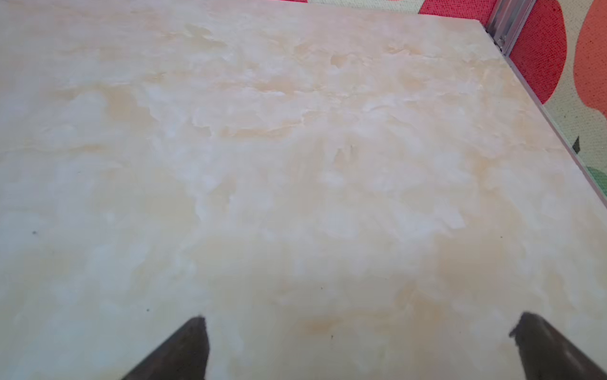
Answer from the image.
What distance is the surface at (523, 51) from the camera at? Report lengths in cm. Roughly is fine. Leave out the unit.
37
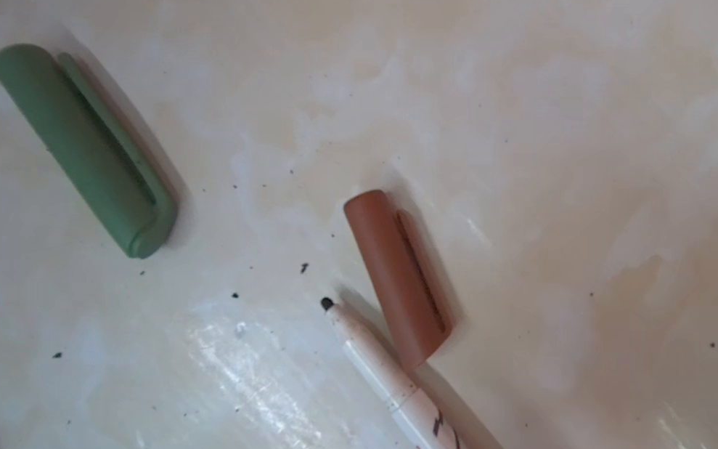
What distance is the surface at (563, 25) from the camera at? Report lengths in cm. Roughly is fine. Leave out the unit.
12
